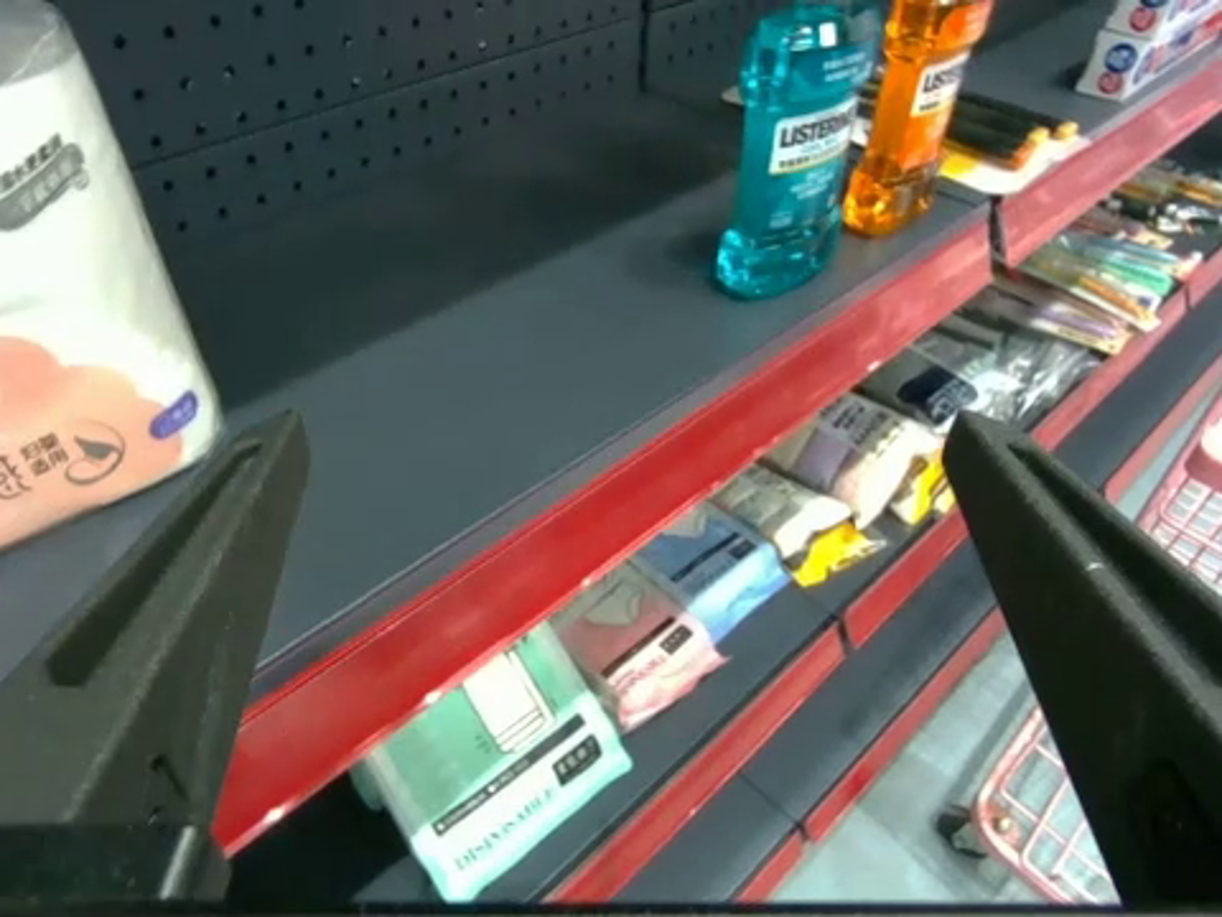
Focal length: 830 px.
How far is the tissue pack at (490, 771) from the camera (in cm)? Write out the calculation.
True size ≈ 17.9 cm
Edge pixels: (406, 835), (593, 694)
Size in pixels = √((593 - 406)² + (835 - 694)²) = 234 px
Distance from the camera = focal length × true size / size in pixels = 830 × 17.9 / 234 = 63.5 cm
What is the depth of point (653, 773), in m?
0.708
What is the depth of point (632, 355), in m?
0.411
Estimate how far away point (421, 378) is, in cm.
40.3
